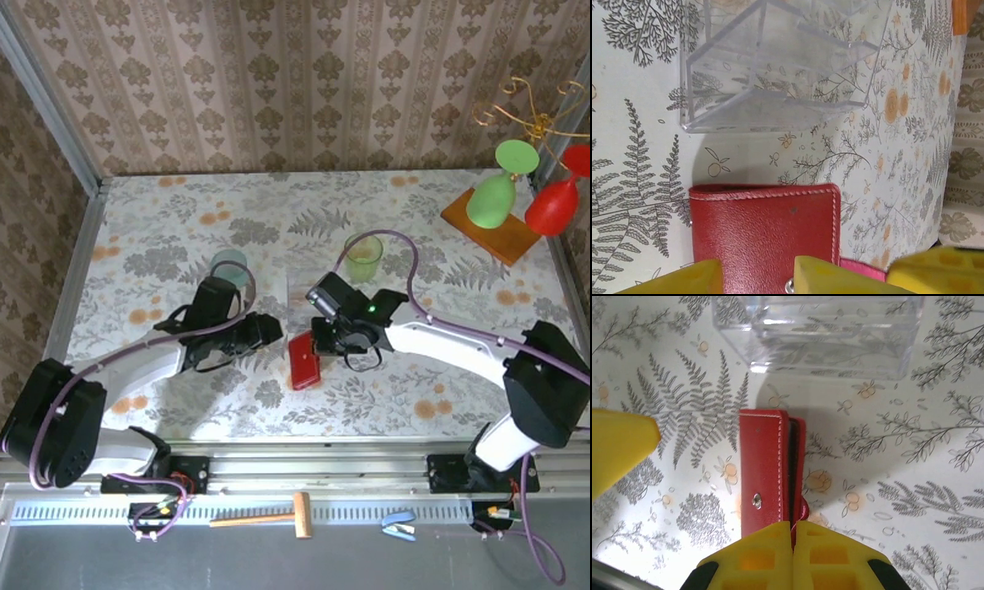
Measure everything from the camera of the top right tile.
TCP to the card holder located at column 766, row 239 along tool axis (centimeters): 4.3
